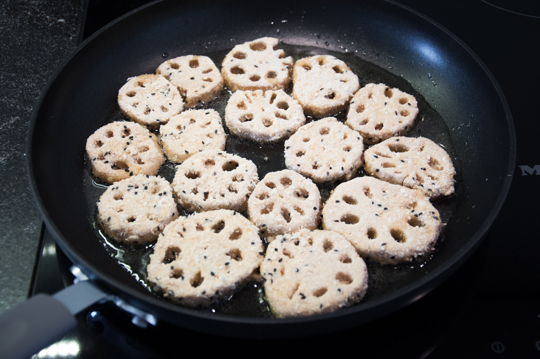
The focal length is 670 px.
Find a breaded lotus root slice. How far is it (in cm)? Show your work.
Location: (383, 219)
Edge pixels: (326, 201), (438, 237)
Size in the image = √((438 − 326)² + (237 − 201)²) = 118 px
Physical size ≈ 6.7 cm
Depth = focal length × physical size ÷ size in the image = 670 × 6.7 ÷ 118 = 38.0 cm
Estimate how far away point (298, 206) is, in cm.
39.0
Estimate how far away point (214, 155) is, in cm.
41.4
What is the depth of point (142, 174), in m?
0.407
